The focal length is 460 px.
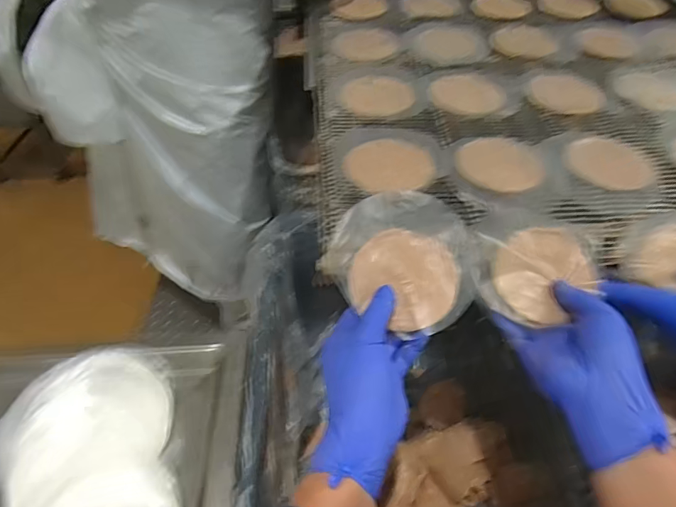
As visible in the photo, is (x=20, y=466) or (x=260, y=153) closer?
(x=20, y=466)

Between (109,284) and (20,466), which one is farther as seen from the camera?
(109,284)

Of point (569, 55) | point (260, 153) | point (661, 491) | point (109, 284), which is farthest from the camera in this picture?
point (109, 284)

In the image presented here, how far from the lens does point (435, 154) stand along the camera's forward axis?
0.465 metres

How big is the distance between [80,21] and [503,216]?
672 mm

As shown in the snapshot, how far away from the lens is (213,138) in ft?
2.554

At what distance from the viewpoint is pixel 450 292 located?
1.229 ft

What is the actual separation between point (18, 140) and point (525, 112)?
101.36 inches

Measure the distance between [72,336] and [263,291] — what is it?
1530 millimetres

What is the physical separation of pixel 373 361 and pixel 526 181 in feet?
0.813

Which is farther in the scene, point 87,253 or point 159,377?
point 87,253

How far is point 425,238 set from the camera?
1.265ft

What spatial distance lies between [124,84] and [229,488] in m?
0.620

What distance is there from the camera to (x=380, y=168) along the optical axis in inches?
17.78

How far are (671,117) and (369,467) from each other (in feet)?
1.774

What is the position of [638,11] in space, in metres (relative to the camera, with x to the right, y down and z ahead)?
(0.486, -0.391, 0.715)

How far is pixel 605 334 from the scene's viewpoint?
0.317 metres

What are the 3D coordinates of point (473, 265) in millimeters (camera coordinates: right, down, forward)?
(115, 10, 378)

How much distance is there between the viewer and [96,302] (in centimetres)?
198.1

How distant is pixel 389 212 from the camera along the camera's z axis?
383 mm

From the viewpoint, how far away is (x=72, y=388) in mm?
483

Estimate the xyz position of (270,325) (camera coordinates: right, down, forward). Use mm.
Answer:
(-81, 87, 552)

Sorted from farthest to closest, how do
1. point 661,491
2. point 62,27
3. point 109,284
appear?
point 109,284
point 62,27
point 661,491
